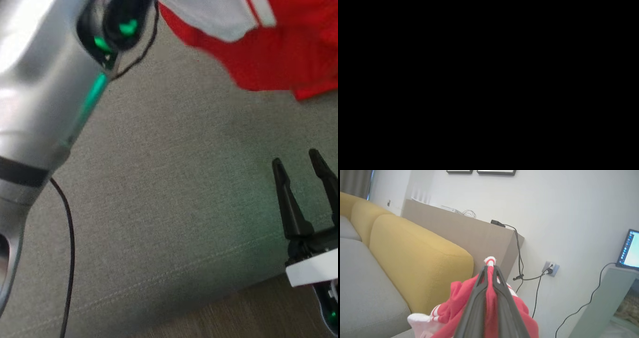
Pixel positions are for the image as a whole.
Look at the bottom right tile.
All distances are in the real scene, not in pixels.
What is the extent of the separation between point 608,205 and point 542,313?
0.781 m

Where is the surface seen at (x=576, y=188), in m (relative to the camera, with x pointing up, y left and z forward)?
(0.456, -0.561, 0.710)

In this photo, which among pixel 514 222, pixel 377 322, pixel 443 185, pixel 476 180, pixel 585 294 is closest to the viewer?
pixel 377 322

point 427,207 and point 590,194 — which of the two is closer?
point 590,194

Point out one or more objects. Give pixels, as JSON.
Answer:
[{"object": "garment", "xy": [491, 300]}]

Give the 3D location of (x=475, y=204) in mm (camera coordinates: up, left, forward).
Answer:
(539, 136, 1120)

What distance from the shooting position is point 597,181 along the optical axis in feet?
2.139

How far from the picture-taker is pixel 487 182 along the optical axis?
1.052m

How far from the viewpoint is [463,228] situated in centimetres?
89.6

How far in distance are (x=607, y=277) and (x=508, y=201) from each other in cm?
83.3

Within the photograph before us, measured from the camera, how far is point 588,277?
66.3 centimetres

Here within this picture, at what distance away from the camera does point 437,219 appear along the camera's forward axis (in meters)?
1.068

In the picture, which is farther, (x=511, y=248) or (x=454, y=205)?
(x=454, y=205)

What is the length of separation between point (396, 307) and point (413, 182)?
5.174 ft

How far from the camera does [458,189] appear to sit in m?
1.251

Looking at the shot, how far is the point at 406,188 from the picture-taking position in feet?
4.496

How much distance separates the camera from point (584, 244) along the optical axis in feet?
2.232

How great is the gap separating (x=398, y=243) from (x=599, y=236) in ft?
4.113
